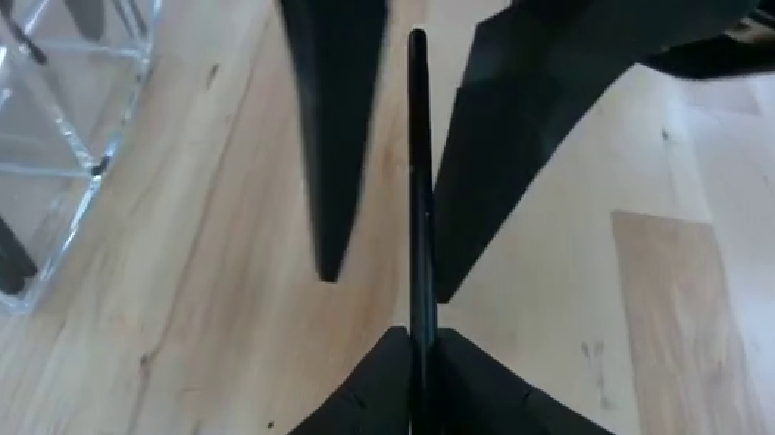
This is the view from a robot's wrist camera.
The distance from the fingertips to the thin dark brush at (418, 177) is 0.04 m.
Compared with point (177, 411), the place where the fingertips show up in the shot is higher.
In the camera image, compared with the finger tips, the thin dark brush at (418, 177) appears higher.
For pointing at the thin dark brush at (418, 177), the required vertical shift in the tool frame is up.
